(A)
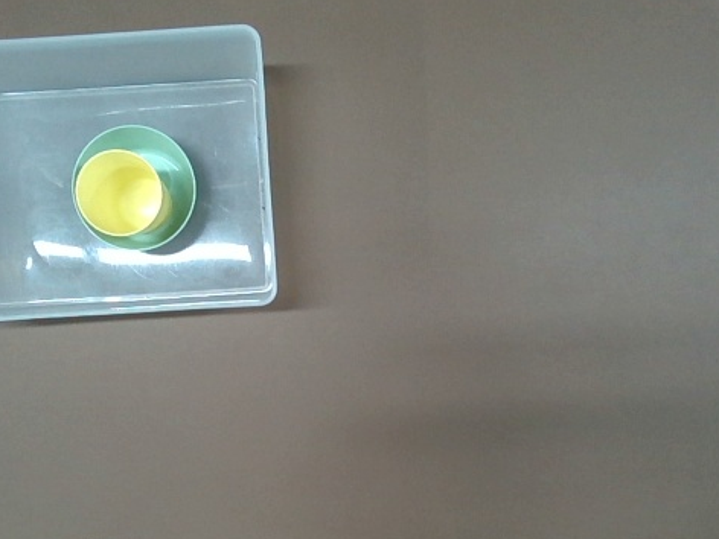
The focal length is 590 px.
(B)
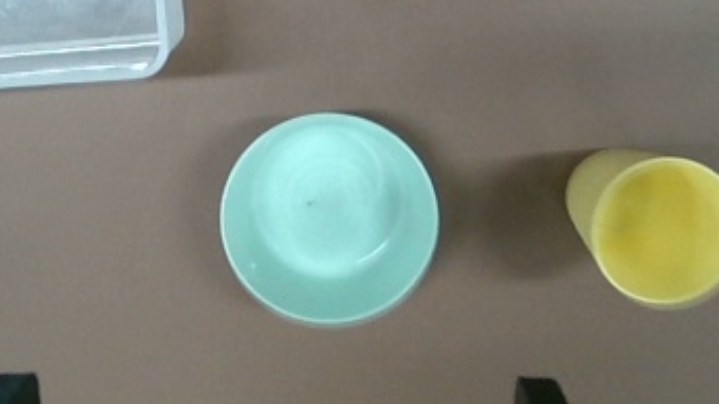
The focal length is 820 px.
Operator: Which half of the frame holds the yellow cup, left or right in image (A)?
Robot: left
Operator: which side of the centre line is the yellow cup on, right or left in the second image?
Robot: right
